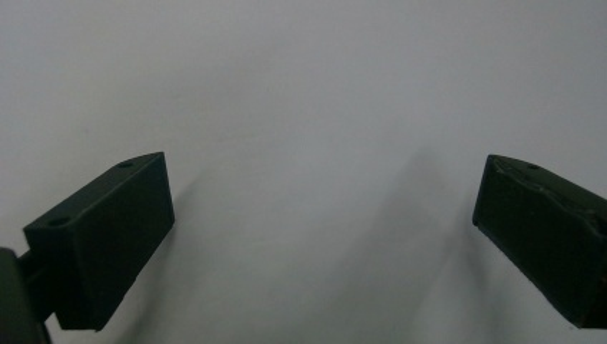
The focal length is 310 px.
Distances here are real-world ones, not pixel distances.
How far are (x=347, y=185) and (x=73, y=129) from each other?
101 millimetres

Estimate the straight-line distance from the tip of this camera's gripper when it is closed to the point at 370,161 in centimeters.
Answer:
1.7

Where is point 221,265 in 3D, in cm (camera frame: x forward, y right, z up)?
(9.7, -2.6, -2.9)

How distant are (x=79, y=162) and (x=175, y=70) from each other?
0.049m

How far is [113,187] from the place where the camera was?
0.067 m

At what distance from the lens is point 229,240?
10.1 centimetres

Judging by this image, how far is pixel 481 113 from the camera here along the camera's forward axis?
0.423 ft

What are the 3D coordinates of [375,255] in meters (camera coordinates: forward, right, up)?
(0.103, 0.024, -0.028)

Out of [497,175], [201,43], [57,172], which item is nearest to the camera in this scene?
[497,175]

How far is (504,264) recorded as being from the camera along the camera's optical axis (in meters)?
0.105

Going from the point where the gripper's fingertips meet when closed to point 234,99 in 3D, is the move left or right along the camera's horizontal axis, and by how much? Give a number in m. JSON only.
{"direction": "left", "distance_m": 0.037}

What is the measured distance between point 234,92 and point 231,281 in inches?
2.81

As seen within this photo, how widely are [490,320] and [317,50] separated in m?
0.118

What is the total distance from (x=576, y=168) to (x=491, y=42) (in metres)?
0.066

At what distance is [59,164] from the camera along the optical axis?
106 mm

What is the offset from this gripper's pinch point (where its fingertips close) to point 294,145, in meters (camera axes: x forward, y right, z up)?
(0.005, -0.013, 0.012)

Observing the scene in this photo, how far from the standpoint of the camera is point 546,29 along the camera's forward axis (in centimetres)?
15.0

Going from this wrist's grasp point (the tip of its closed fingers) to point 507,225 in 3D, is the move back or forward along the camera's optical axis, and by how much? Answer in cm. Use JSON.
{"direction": "back", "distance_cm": 3.3}

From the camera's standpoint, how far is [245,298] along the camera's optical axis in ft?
0.309

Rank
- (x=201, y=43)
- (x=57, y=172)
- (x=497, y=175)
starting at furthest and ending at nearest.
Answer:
(x=201, y=43) → (x=57, y=172) → (x=497, y=175)

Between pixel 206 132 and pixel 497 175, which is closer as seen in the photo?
pixel 497 175

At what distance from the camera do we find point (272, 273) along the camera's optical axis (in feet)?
0.321

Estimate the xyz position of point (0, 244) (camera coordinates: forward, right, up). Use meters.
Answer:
(0.095, -0.093, -0.022)

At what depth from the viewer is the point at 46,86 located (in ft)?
0.385

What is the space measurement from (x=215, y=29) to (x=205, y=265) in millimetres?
99

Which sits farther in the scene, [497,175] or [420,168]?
[420,168]

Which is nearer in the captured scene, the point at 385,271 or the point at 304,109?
the point at 385,271
